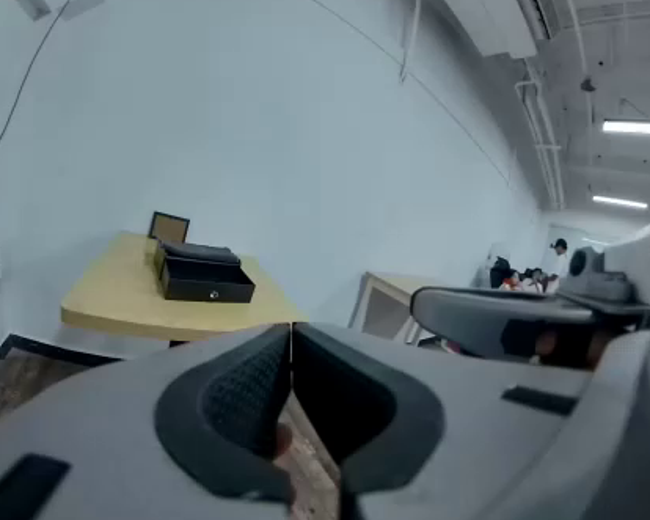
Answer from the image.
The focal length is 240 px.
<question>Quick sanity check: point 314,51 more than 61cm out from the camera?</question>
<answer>Yes</answer>
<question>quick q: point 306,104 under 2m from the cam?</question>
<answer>Yes</answer>
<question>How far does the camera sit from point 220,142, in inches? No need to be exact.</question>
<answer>32in</answer>
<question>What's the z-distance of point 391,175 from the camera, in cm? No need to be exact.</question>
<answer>143cm</answer>
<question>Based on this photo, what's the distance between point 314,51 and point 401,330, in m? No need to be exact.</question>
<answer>2.09m</answer>
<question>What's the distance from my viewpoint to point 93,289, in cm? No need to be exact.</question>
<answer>37cm</answer>
